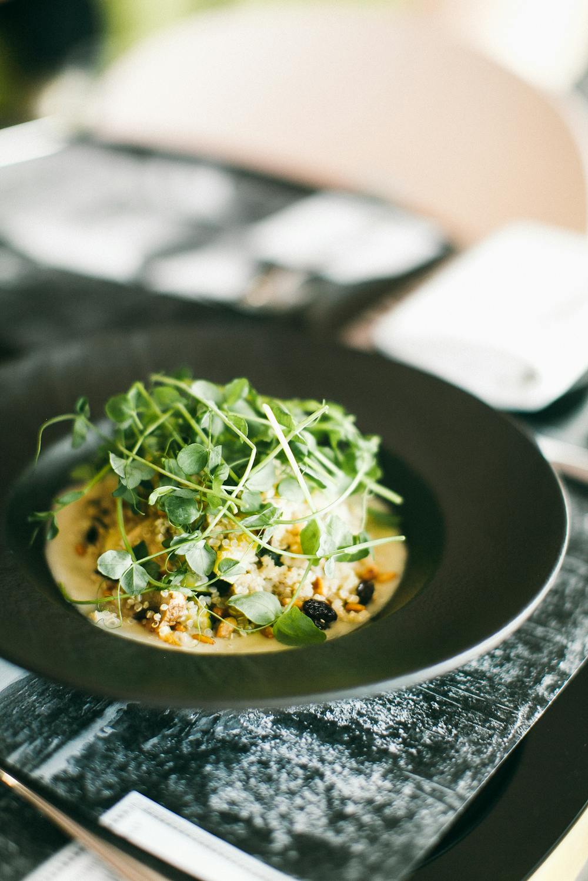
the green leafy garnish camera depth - 48 cm.
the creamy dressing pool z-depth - 47 cm.
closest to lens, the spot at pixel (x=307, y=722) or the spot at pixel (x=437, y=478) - The spot at pixel (x=307, y=722).
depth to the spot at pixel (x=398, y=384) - 60 cm.
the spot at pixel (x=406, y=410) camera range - 59 cm.
